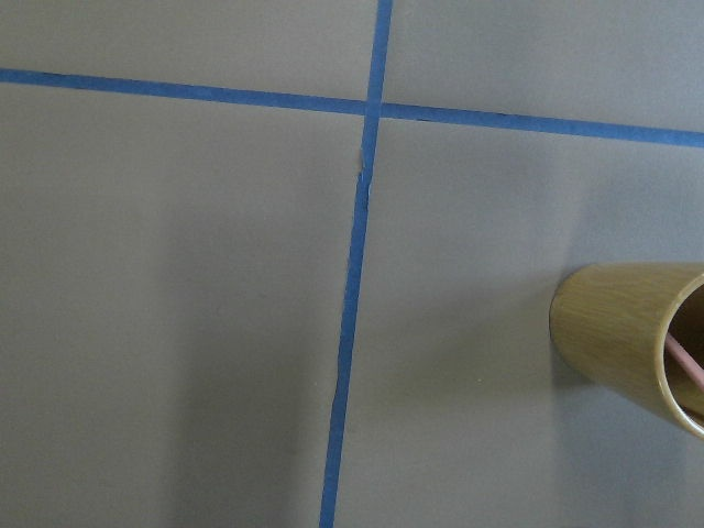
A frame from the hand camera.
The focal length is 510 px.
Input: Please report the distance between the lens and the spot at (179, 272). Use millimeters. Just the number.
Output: 361
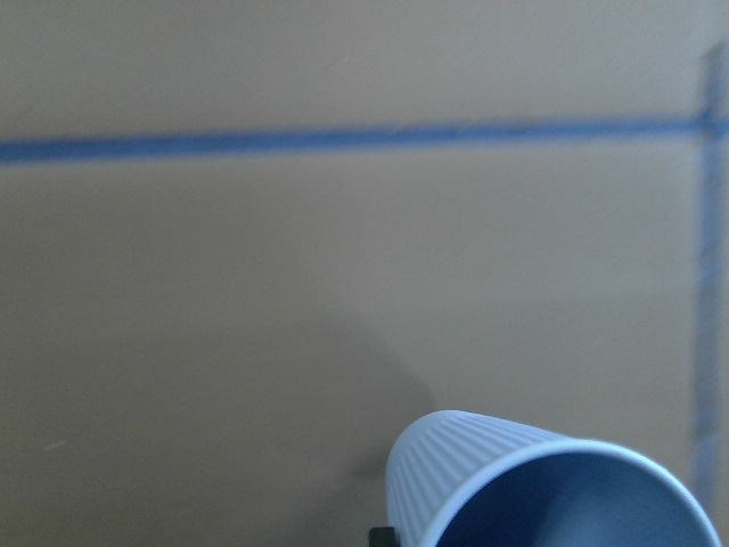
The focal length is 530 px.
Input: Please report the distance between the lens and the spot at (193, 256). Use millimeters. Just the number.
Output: 241
